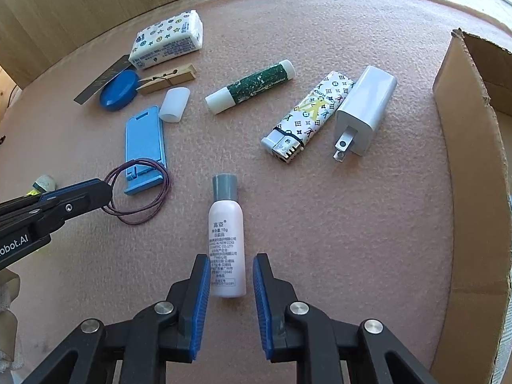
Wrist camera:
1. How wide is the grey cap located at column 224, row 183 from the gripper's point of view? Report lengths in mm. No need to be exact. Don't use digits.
fifteen millimetres
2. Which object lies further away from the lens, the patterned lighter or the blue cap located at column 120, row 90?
the blue cap
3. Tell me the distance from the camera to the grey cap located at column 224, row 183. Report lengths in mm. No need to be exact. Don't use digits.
one hundred forty-seven millimetres
